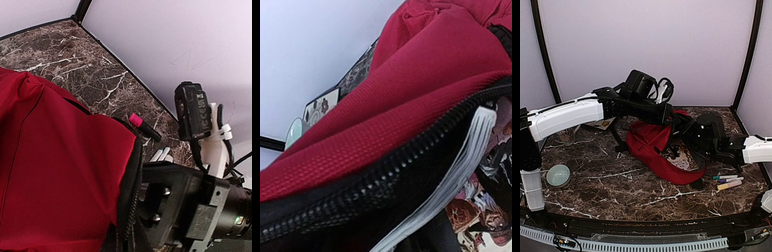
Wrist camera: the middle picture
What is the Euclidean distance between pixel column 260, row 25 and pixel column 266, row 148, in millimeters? 519 millimeters
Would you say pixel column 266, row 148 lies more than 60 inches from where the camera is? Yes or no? no
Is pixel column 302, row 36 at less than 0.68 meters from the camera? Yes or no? yes
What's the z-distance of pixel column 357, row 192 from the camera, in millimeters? 64 millimeters
